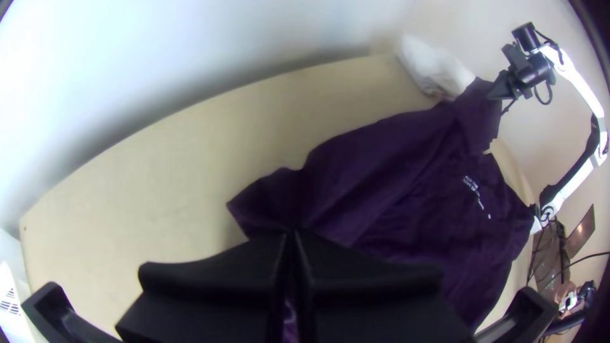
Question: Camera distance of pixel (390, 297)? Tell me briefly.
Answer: Maybe 3.8 cm.

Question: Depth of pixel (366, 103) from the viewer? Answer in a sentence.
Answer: It's 37.9 cm away.

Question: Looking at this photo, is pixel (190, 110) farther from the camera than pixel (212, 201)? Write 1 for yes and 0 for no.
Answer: 1

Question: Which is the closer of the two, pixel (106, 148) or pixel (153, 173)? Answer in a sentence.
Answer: Pixel (153, 173) sits closer.

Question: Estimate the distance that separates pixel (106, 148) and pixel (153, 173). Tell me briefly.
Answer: Around 35.1 cm, point to point.

